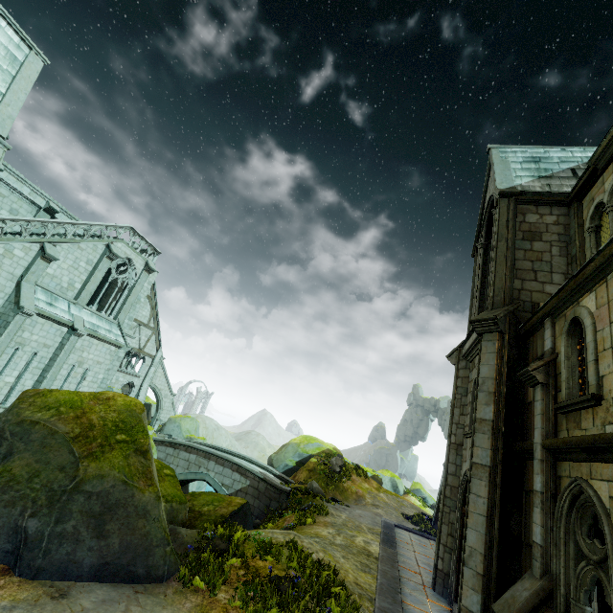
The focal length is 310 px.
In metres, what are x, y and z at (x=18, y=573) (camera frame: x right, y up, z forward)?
(-5.54, -5.14, 5.90)

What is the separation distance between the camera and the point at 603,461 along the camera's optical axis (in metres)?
5.30

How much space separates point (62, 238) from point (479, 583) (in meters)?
24.4

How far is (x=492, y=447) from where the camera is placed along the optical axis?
8430 millimetres

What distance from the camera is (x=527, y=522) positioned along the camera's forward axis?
302 inches

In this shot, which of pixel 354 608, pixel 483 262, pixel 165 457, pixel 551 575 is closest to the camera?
pixel 551 575

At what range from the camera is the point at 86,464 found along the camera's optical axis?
24.4 feet

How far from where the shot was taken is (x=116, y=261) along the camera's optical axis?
71.9 ft

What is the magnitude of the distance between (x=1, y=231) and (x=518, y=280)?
23.7 meters

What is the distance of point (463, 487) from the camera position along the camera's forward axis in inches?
417

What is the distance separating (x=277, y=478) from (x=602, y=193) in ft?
78.9

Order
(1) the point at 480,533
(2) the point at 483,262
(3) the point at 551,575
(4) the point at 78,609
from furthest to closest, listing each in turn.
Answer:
(2) the point at 483,262, (1) the point at 480,533, (3) the point at 551,575, (4) the point at 78,609

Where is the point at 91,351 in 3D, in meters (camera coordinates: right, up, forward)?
(-14.17, -2.94, 20.20)

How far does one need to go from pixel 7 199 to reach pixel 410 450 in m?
84.6

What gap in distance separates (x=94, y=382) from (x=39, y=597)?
1794 cm

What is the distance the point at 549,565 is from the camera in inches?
242

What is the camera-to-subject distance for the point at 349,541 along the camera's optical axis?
13.5 metres

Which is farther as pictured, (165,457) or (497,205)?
(165,457)

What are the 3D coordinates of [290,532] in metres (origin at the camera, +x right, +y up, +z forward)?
(-0.55, -7.86, 10.68)

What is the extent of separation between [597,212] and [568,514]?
30.0 ft

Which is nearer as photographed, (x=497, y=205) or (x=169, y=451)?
(x=497, y=205)

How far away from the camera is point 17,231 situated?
18359 millimetres

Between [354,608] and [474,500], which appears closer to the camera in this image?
[354,608]
